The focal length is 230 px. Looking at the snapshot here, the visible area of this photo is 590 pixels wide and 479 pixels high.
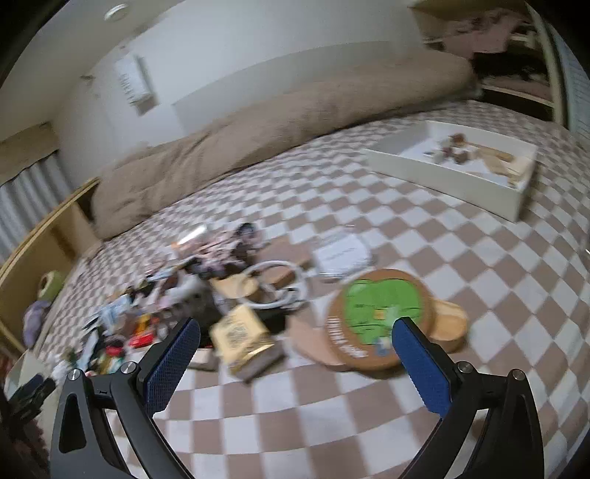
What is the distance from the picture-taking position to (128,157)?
78.7 cm

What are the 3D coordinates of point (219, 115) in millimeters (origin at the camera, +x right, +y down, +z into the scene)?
(-373, -665, 903)

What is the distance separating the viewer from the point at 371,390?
0.153 m

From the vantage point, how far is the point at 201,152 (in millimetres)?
772

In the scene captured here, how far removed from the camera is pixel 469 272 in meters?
0.194

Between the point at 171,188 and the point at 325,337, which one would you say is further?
the point at 171,188

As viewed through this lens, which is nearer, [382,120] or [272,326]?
[272,326]

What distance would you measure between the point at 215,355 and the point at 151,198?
81.4 cm

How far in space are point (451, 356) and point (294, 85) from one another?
115.2cm

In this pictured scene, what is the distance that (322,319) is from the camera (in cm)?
22.9

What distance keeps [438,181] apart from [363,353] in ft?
0.962

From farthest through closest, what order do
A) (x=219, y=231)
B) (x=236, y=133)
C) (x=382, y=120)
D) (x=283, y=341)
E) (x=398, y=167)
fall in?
(x=236, y=133), (x=382, y=120), (x=219, y=231), (x=398, y=167), (x=283, y=341)

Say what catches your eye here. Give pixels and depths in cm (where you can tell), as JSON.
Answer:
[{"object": "white tray", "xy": [457, 169]}, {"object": "round wooden coaster", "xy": [380, 317], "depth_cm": 17.4}, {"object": "yellow box", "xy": [240, 335], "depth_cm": 21.2}]

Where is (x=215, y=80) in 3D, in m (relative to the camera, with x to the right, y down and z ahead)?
(-0.386, -0.822, 0.793)

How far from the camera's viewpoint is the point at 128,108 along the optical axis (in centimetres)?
75.6

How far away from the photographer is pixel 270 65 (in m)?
0.790

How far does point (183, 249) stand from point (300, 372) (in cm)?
32.4

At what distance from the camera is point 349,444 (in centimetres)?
12.3
